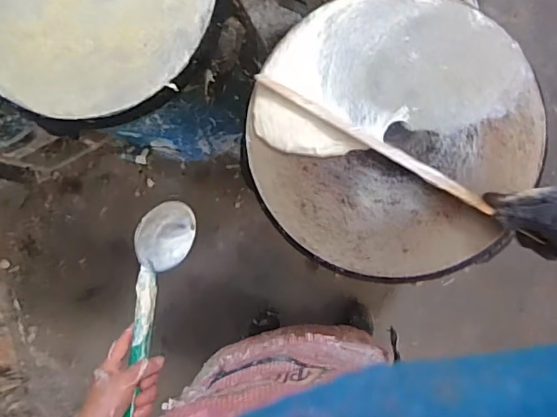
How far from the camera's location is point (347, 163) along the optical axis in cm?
63.2

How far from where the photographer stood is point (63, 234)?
1.630 metres

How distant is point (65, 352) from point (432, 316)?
1.142 metres

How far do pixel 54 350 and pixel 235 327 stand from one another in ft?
1.922

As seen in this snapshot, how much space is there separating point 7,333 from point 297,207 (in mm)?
1353

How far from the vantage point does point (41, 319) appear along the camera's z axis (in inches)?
64.77

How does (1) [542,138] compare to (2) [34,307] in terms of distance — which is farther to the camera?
(2) [34,307]

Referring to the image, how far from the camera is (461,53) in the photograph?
0.619 metres

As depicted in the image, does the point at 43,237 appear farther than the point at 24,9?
Yes

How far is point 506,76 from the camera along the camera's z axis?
1.983 feet

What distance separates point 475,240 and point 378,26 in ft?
1.024

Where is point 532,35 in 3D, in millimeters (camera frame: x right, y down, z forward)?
(770, -527, 1413)

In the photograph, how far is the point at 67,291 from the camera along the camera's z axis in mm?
1618

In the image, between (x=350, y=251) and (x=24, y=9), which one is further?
(x=24, y=9)

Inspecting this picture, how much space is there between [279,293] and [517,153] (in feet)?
3.376

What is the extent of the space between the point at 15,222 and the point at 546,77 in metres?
1.726

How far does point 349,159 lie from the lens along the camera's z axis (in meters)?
0.631

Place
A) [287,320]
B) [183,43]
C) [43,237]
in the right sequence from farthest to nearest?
[43,237], [287,320], [183,43]

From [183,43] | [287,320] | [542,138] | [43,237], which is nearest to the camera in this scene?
[542,138]

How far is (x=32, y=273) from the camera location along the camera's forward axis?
5.454 ft

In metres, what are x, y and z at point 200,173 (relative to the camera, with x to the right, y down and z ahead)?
(-0.235, -0.110, 1.556)

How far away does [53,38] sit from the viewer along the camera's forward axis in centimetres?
71.6

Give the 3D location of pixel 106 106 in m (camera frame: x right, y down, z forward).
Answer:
(-0.235, -0.142, 0.712)
